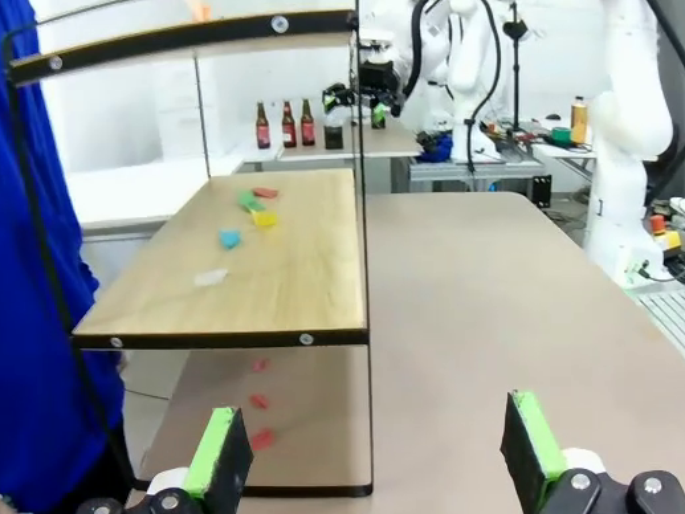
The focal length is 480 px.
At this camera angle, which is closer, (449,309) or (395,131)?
(449,309)

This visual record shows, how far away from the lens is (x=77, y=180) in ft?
4.950

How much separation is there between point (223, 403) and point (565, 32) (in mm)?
3444

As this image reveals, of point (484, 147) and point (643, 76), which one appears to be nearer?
point (643, 76)

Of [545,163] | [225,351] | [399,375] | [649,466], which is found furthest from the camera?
[545,163]

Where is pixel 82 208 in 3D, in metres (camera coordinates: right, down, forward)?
(-0.701, -0.134, 1.167)

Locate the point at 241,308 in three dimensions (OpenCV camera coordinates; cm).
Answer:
(-6.7, 3.4, 31.4)

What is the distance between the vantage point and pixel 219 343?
29.0 centimetres

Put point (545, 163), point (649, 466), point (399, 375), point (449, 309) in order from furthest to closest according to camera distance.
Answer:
point (545, 163), point (449, 309), point (399, 375), point (649, 466)

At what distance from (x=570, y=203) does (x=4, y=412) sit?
3683mm

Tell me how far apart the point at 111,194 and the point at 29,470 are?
97.9 cm

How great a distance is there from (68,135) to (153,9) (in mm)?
1151

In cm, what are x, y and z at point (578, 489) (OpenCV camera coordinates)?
(5.2, 5.1, 8.9)

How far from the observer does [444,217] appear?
922 mm

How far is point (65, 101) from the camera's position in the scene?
162.9 centimetres

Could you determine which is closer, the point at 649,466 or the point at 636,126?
the point at 649,466

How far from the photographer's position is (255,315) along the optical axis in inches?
11.99

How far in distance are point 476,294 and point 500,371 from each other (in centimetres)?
17.1

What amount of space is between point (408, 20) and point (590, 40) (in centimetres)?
288.4

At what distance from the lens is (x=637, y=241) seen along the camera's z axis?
2.934 ft

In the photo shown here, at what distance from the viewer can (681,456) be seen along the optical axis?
340 millimetres

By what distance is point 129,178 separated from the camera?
143.9cm

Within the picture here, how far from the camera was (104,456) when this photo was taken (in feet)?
1.943
